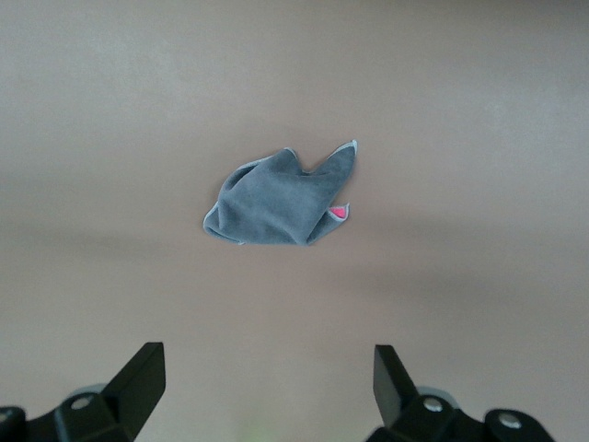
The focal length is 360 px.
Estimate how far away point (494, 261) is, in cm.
57.2
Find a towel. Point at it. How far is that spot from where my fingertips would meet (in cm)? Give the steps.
Where the fingertips would meet: pixel (273, 352), depth ≈ 16.4 cm
Towel: pixel (272, 202), depth ≈ 53.3 cm
Forward = object depth - fingertip depth = 53.3 - 16.4 = 36.9 cm
Right of the fingertips ≈ -2.5 cm
Down from the fingertips ≈ -9.0 cm
Total distance = sqrt(forward^2 + right^2 + down^2) = sqrt(36.9^2 + (-2.5)^2 + (-9.0)^2) = 38.1 cm
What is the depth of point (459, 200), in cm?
55.0
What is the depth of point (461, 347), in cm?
60.8
